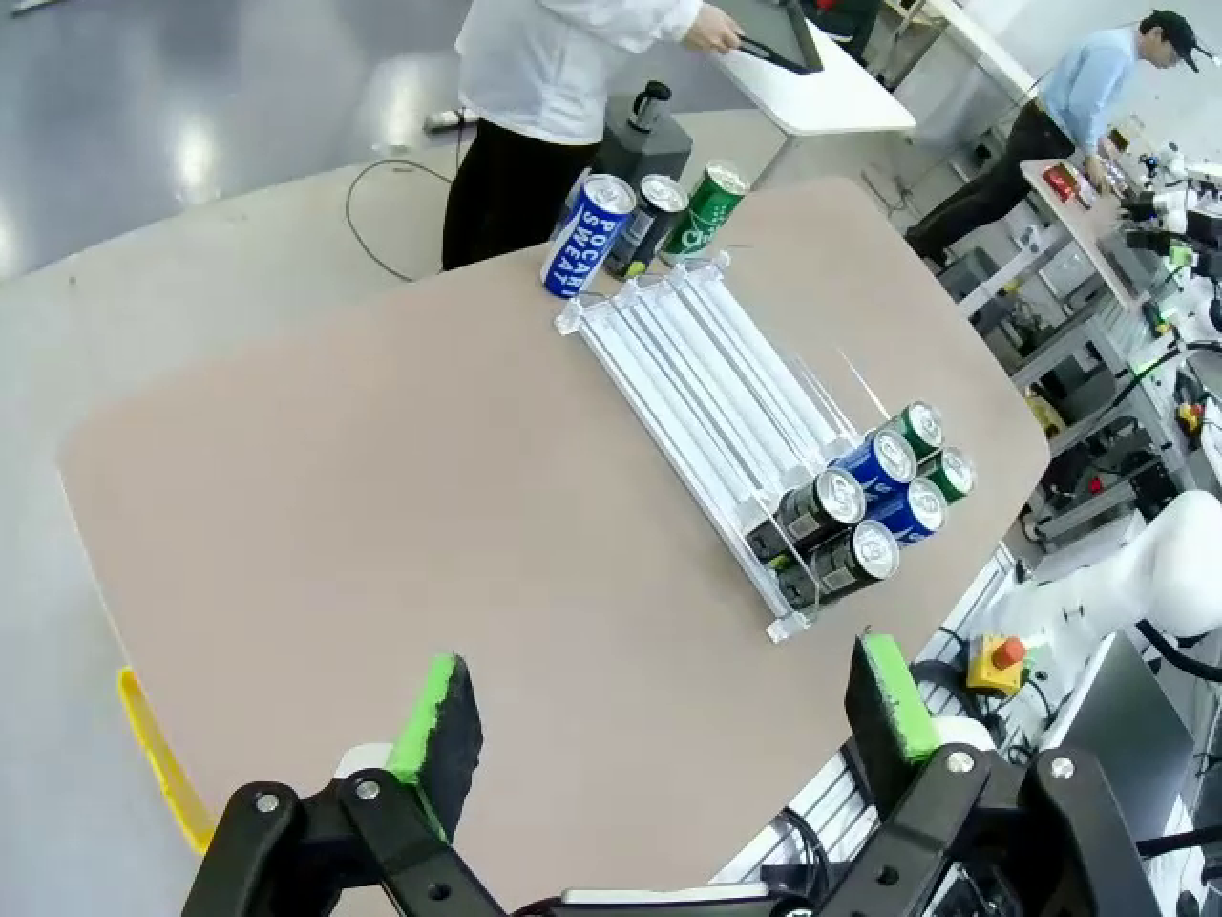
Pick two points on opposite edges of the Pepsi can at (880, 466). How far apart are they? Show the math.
Physical span: about 5.3 cm
Edge pixels: (862, 443), (898, 490)
Span in pixels = sqrt((898 - 862)^2 + (490 - 443)^2) = 59 px
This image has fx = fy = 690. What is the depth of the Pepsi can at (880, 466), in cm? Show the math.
Depth = focal length * physical span / span in pixels = 690 * 5.3 / 59 = 62.0 cm
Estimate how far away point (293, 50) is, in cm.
191.7
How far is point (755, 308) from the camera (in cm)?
81.2
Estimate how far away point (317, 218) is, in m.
1.70
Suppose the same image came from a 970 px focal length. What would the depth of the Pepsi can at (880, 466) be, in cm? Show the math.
Depth = focal length * physical span / span in pixels = 970 * 5.3 / 59 = 87.1 cm
